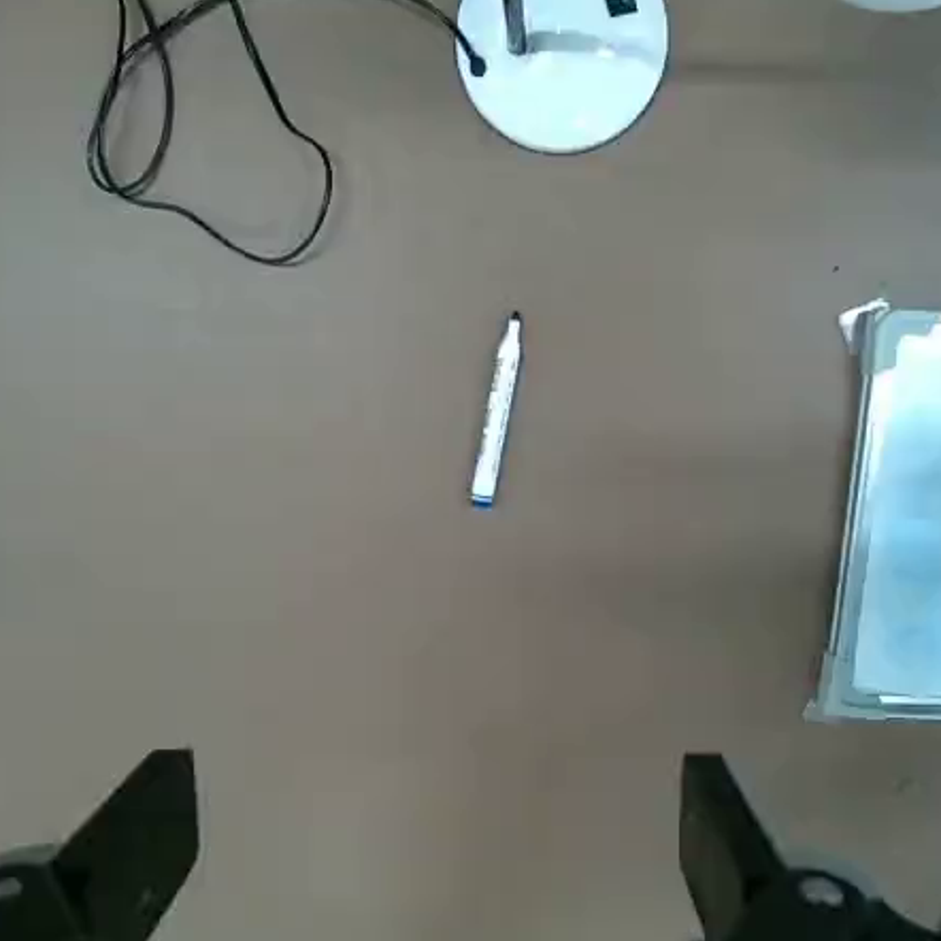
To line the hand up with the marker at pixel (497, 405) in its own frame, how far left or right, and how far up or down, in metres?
0.008m right; 0.060m up
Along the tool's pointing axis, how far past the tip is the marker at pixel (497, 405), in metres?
0.428m
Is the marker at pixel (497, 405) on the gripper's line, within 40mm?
no
